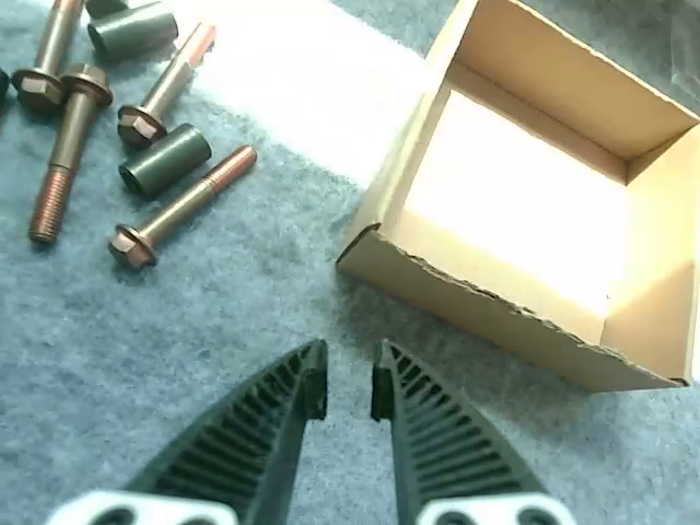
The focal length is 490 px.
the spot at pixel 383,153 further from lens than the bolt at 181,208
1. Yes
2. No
1
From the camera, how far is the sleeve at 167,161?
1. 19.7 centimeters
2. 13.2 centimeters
1
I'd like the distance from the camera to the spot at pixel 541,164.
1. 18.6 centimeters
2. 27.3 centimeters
2
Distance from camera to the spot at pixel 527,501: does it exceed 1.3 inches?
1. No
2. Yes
2
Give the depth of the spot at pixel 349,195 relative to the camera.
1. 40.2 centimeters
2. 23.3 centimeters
2
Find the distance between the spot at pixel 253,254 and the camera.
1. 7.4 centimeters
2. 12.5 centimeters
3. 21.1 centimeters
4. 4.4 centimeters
3
